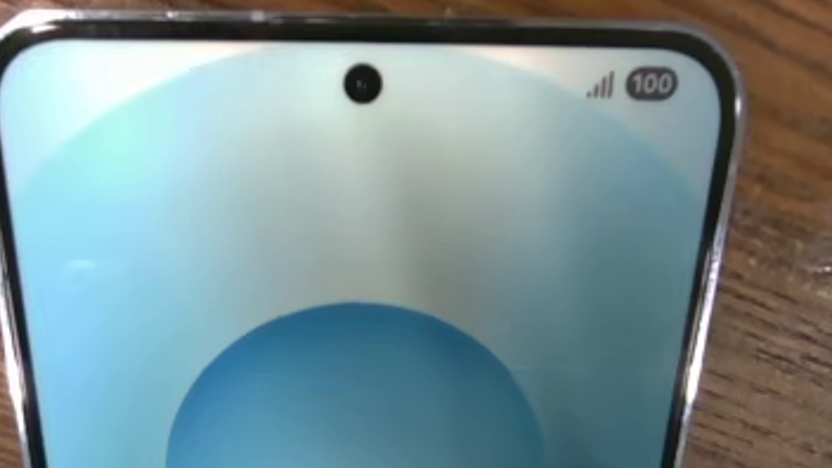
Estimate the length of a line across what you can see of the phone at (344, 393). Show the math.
True size ≈ 7.0 cm
Endpoints: (11, 389), (691, 398)
Apparent size = sqrt((691 - 11)^2 + (398 - 389)^2) = 680 px
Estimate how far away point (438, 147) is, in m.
0.070
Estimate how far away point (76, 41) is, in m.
0.067
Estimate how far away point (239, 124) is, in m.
0.069
